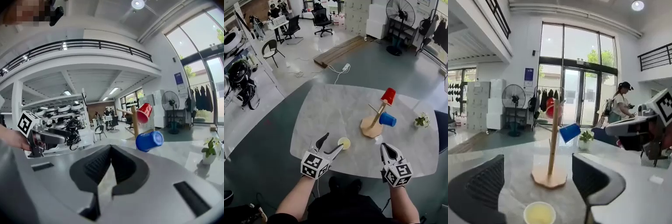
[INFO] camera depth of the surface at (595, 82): 4.06 metres
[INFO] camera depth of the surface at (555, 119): 0.36 metres
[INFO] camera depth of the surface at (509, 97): 2.79 metres
